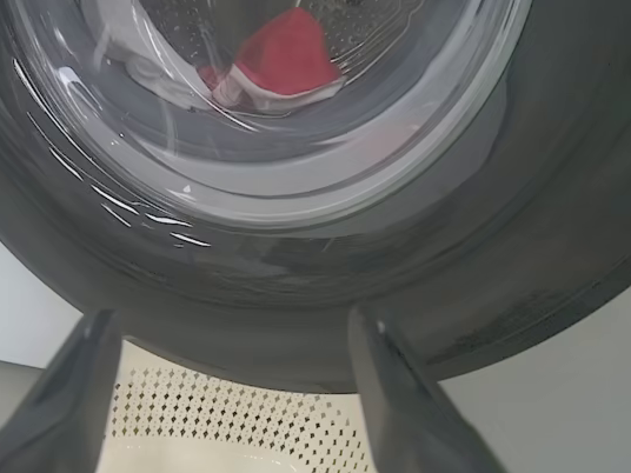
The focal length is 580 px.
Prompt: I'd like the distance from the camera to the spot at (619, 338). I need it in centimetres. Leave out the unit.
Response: 100.9

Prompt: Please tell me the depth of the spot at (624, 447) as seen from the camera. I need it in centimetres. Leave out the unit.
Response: 79.4

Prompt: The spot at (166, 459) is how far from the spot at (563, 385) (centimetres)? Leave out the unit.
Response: 59.0

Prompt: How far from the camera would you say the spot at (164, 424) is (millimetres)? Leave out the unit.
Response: 528

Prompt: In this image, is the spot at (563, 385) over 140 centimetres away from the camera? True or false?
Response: False.

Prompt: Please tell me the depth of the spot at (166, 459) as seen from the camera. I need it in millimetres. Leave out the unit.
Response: 526

